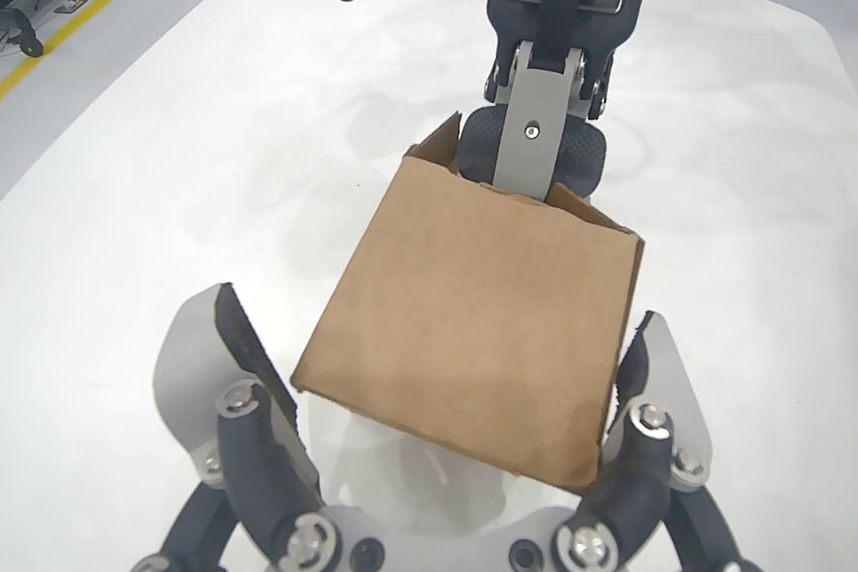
### Find the true width of the carton. Give it in centimetres. Just the number.
8.0

### Estimate how far from the lens the carton is. Give it in centimetres. Just the number.
10.2

